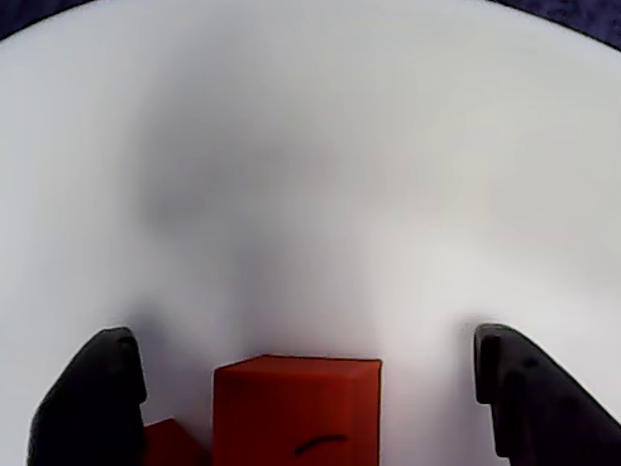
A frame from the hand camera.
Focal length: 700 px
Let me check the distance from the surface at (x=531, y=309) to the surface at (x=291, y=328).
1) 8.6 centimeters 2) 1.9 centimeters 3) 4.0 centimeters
3
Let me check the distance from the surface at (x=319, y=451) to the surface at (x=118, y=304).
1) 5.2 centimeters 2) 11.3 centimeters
1
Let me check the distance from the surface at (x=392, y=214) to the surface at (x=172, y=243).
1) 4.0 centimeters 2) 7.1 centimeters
1
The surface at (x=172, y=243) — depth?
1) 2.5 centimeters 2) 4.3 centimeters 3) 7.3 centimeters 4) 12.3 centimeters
4
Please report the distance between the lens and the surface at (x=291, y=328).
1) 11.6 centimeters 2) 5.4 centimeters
1
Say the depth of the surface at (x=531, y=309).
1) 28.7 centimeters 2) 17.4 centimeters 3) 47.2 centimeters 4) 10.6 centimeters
4
